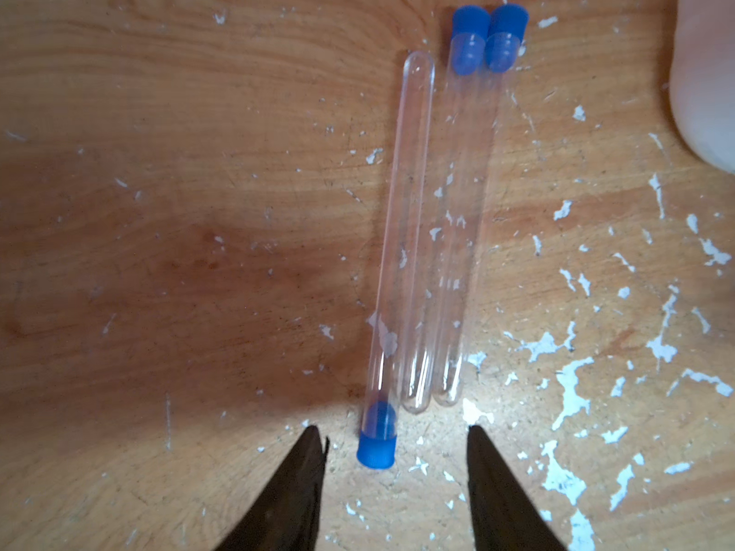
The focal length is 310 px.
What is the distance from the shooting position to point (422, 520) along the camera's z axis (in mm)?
142

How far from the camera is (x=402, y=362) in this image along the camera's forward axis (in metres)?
0.139

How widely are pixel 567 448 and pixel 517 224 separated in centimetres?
10.4

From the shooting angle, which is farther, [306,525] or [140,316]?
[140,316]

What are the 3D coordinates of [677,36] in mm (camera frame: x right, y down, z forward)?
(152, -109, 133)

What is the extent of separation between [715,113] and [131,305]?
25.8 centimetres

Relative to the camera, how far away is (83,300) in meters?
0.134

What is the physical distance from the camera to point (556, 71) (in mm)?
137

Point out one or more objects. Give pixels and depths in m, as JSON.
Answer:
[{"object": "table", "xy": [141, 191], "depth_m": 0.133}]

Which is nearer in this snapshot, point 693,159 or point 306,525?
point 306,525

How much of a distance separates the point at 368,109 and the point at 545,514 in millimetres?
196

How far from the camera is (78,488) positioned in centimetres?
13.6

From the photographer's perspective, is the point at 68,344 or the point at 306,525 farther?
the point at 68,344

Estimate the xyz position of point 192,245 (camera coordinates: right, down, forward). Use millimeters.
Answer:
(-71, -12, 134)

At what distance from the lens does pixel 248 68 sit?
0.435 ft

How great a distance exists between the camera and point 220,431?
0.137 metres

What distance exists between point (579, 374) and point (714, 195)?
4.47 inches

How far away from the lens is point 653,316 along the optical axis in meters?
0.142
